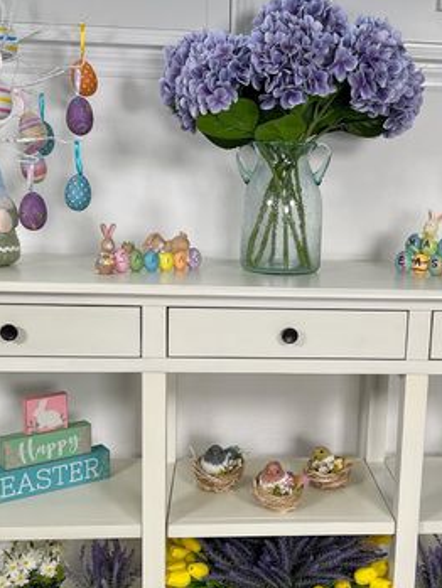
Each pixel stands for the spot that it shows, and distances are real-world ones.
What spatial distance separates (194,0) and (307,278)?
69 cm

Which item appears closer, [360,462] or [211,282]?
[211,282]

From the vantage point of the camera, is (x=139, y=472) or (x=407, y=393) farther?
(x=139, y=472)

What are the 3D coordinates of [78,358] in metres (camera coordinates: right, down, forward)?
(-0.26, 0.12, 1.55)

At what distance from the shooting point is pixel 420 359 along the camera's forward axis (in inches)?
61.5

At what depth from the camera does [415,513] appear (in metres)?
1.62

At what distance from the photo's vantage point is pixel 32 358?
154cm

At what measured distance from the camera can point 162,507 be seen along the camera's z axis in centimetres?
159

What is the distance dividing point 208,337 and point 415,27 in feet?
2.96

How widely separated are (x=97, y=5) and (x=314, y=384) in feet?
3.28

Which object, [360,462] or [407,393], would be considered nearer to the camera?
[407,393]

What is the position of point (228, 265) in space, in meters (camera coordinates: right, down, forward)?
(0.02, -0.06, 1.81)

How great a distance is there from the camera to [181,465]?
1.91 metres

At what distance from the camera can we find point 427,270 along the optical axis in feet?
5.60

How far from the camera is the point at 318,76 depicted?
4.79 ft

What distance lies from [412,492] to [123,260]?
73 cm

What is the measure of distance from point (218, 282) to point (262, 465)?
556 mm

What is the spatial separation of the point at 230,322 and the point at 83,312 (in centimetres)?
27

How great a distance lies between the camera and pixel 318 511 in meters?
1.66

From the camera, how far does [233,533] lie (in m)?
1.60

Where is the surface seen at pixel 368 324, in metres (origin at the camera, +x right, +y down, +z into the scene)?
(0.28, 0.06, 1.55)
